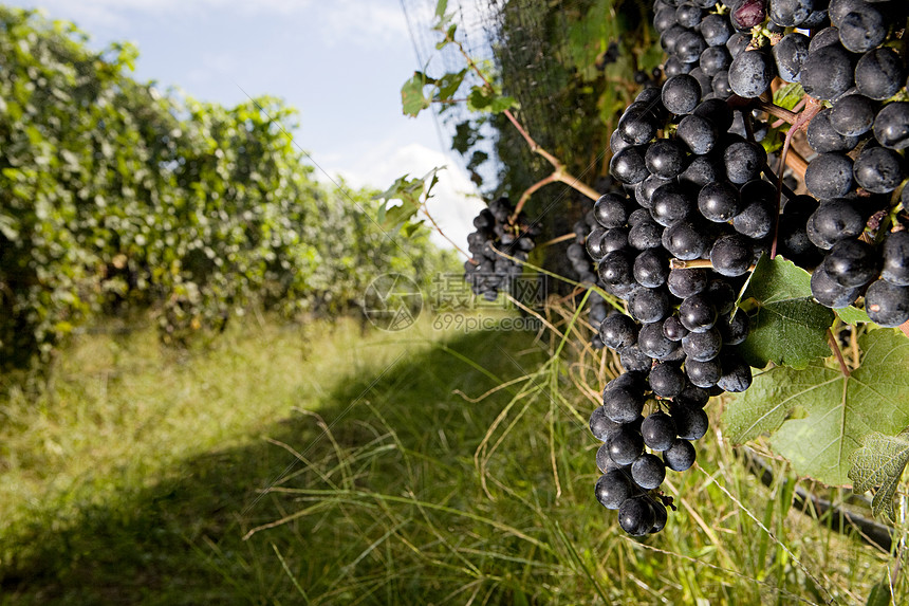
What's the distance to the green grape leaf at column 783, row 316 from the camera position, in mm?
about 200mm
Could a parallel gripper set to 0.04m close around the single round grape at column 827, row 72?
yes
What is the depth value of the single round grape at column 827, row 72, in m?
about 0.163m
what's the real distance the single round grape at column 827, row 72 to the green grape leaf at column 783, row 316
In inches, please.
about 3.1in
